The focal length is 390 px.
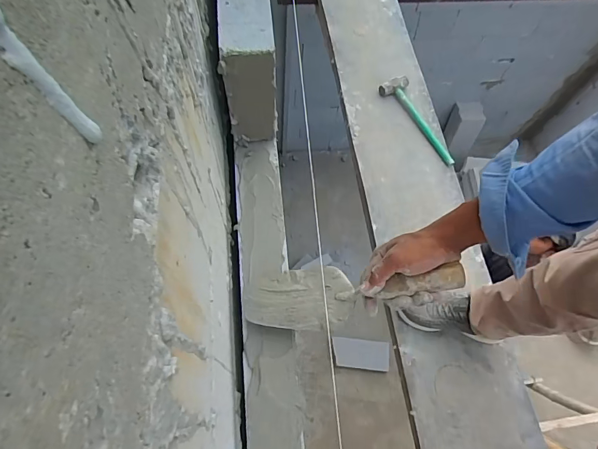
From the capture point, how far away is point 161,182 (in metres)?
0.261

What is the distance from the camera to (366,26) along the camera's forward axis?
141.9 cm

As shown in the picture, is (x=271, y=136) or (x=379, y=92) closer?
(x=271, y=136)

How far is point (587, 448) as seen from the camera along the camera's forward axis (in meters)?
1.366

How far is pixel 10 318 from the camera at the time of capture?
11.3 cm

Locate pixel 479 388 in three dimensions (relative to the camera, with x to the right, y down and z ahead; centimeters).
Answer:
(44.4, 40.3, 95.7)

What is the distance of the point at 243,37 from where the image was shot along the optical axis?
51.6cm

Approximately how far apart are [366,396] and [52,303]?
2.864m

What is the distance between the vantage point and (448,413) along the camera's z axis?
935 millimetres

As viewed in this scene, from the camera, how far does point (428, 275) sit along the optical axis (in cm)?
48.8

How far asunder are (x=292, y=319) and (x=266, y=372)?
84 mm

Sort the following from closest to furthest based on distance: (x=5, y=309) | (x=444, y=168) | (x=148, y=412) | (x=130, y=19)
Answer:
(x=5, y=309), (x=148, y=412), (x=130, y=19), (x=444, y=168)

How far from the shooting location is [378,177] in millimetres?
1175

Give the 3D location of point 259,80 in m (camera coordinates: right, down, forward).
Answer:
(-0.056, -0.205, 0.553)

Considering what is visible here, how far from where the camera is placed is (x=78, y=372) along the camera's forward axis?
0.142m

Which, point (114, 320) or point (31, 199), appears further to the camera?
point (114, 320)

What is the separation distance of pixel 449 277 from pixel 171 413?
36.7 centimetres

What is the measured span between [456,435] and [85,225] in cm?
101.4

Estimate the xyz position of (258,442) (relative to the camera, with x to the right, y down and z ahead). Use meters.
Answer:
(-0.053, 0.285, 0.508)

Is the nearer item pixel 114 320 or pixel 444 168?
pixel 114 320

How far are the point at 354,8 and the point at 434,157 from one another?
0.672 metres

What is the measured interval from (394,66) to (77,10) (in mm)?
1320

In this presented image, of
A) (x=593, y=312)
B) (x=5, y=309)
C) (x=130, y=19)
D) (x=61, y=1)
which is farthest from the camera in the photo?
(x=593, y=312)
